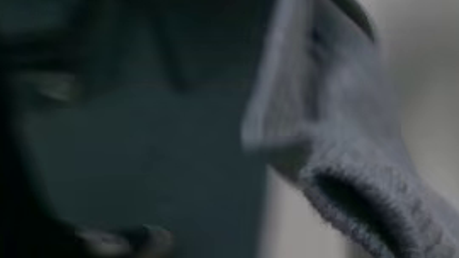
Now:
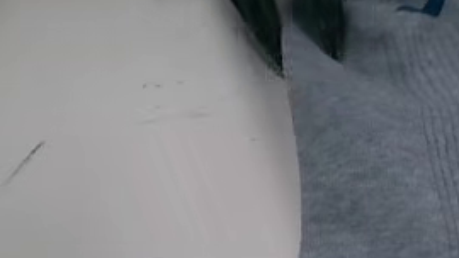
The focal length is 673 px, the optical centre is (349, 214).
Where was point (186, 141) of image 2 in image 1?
out of view
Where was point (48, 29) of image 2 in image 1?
hidden
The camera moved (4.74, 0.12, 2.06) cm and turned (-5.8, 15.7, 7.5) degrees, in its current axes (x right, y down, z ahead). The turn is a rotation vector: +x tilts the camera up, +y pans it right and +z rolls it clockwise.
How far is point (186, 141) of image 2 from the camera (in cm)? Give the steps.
In image 1: out of view, so can't triangulate
Depth by eye ≈ 22.8 cm
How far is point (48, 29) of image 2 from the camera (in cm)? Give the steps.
In image 1: hidden, so can't triangulate
Depth by eye ≈ 26.2 cm
